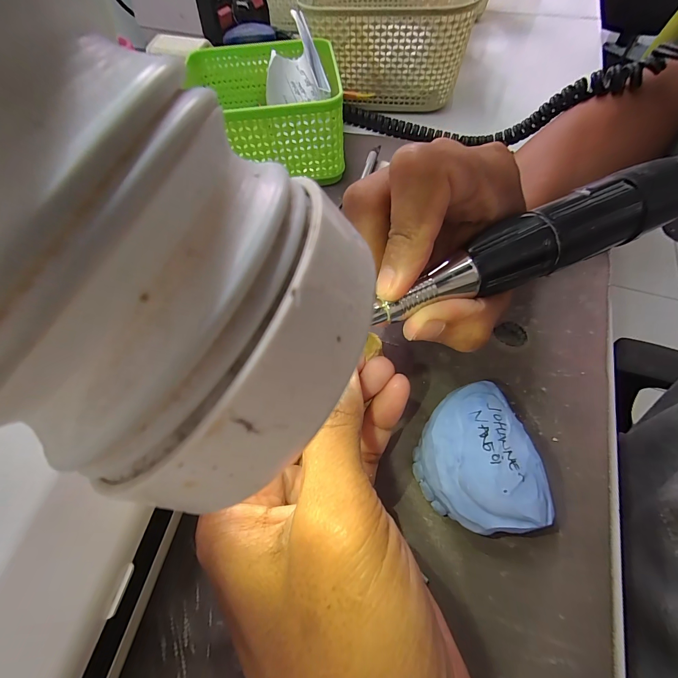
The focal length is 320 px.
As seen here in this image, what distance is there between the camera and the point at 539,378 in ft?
0.585

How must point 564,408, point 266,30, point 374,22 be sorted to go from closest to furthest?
point 564,408 < point 374,22 < point 266,30

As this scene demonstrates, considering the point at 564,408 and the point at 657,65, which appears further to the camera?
the point at 657,65

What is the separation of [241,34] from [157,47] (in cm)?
9.1

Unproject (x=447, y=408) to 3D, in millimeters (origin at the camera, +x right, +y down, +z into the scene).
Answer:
(50, 32, 145)

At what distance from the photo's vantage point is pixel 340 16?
11.18 inches

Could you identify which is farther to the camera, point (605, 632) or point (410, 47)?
point (410, 47)

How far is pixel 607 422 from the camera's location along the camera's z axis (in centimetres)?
16.4

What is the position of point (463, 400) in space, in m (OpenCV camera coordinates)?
(0.058, 0.029, 0.145)

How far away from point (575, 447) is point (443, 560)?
8.7cm

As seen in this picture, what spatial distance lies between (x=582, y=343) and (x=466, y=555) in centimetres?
13.9

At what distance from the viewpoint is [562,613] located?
4.97 inches

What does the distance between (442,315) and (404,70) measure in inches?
12.59

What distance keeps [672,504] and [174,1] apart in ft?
2.154

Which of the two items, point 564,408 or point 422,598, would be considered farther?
point 564,408

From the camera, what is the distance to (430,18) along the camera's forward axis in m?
0.273

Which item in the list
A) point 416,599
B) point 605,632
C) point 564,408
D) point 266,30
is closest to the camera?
point 416,599

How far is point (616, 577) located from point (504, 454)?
7.0 centimetres

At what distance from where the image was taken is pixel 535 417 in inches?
6.59

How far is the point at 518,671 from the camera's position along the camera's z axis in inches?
4.65

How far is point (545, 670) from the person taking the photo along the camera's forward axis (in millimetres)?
118

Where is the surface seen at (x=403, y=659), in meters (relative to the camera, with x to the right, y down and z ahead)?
(0.013, 0.065, 0.064)

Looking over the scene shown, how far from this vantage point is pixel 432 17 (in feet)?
0.892
